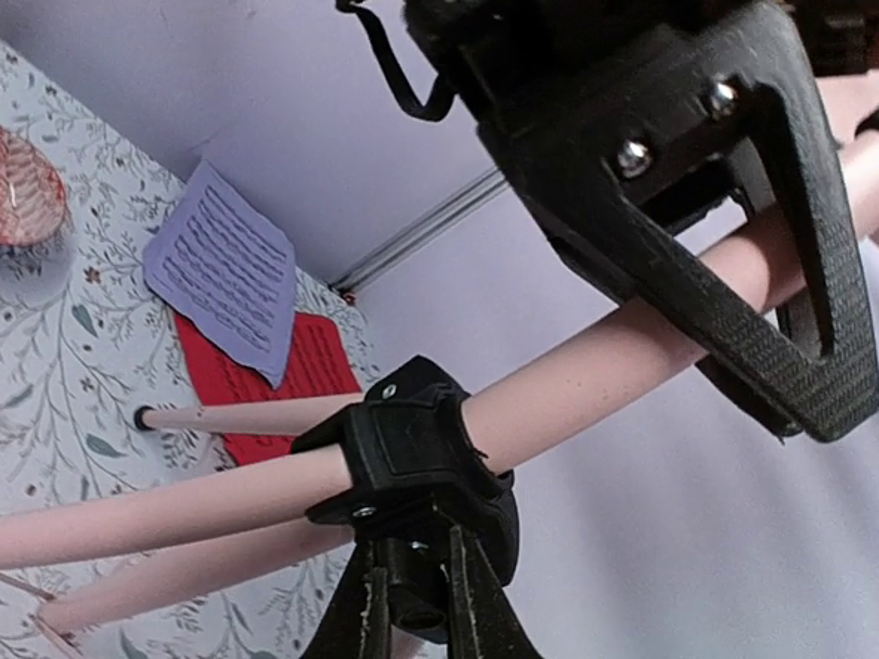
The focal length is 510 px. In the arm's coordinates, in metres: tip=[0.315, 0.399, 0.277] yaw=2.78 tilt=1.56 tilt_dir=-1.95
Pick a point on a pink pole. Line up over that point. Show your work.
Pink pole: at (629, 353)
Spot straight below the gripper: (419, 558)
Offset right in the image ≈ -0.004 m
Offset up in the image ≈ 0.016 m
Image right, in the arm's axes = (cos(yaw), sin(yaw)) = (cos(2.78), sin(2.78)) = (-0.935, 0.354)
Image up, in the arm's axes = (-sin(yaw), cos(yaw)) = (-0.354, -0.935)
Move = offset right × image right + offset up × image up = -0.004 × (-0.935, 0.354) + 0.016 × (-0.354, -0.935) = (-0.002, -0.016) m
New position = tip + move = (0.315, 0.399) + (-0.002, -0.016) = (0.313, 0.383) m
Length of the move = √((-0.002)² + (-0.016)²) = 0.016 m
Lined up before the move (within 0.02 m)? 0.016 < 0.02, so yes
